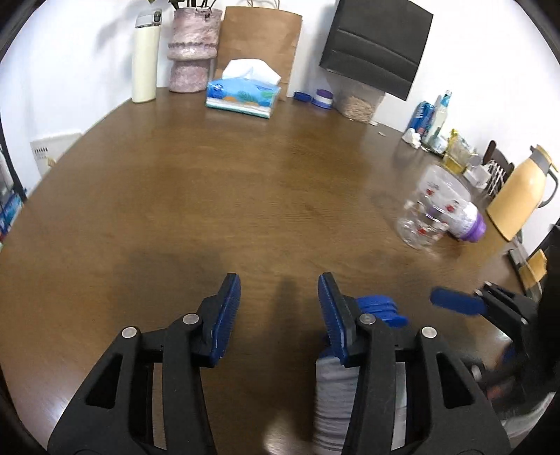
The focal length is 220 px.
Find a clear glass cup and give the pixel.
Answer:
(432, 207)

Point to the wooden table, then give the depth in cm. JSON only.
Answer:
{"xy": [210, 196], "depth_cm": 20.5}

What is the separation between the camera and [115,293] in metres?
0.117

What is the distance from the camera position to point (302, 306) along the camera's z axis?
0.150 meters

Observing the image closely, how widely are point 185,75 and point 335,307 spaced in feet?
1.880

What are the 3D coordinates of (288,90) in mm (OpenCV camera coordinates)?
(34, -401, 564)

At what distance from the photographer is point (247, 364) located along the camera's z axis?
113 millimetres

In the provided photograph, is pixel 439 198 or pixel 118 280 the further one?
pixel 439 198

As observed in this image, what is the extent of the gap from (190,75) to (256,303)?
538 millimetres

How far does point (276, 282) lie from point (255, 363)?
0.063 m

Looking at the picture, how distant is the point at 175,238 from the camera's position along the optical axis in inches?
6.40

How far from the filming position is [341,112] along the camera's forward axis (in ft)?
1.832

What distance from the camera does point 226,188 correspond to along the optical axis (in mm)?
218

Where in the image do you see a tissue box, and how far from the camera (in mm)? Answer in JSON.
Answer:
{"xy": [243, 96], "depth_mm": 351}

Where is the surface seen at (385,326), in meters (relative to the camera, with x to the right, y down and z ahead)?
(0.042, 0.040, 0.070)

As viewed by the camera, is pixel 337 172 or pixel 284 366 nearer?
pixel 284 366

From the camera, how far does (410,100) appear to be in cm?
58.3

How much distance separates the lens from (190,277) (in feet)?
0.473

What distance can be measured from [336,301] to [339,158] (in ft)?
0.952

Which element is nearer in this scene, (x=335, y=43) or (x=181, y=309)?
(x=181, y=309)
